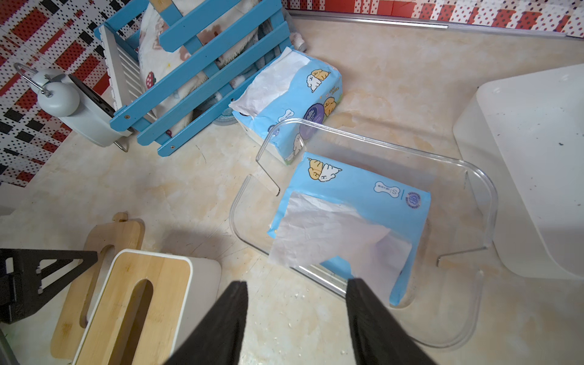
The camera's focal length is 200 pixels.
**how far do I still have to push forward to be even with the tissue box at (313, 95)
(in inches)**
9 in.

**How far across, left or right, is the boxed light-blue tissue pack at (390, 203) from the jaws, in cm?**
Right 9 cm.

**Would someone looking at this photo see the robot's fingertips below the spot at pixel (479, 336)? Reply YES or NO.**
NO.

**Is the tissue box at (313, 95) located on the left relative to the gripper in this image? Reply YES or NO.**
NO.

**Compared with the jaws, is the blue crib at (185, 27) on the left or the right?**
Left.

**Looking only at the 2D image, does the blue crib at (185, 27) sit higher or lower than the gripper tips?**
Higher.

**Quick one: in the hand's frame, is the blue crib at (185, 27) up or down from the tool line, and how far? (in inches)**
Up 5 in.

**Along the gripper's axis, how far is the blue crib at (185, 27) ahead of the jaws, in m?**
0.25 m.

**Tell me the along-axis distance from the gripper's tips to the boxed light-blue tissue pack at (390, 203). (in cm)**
10 cm.

